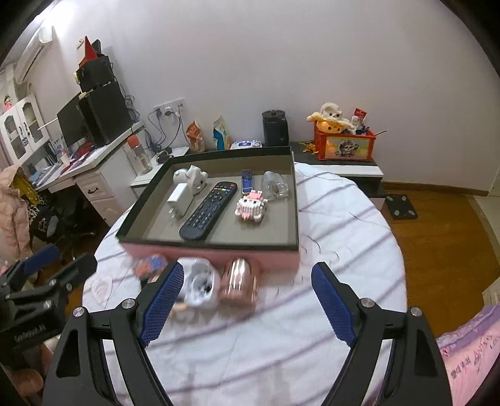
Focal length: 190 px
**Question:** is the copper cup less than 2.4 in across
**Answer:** yes

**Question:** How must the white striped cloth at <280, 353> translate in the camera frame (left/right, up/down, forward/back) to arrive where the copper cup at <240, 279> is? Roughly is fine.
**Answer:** left 2 in; up 3 in; forward 2 in

